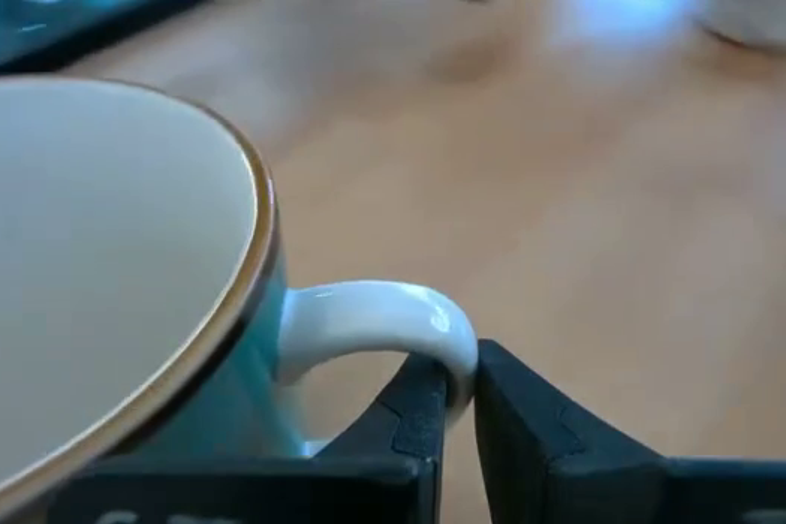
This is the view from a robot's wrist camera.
In this image, the white handle sits on the gripper's left.
The range from the camera to the white handle is 4 inches.
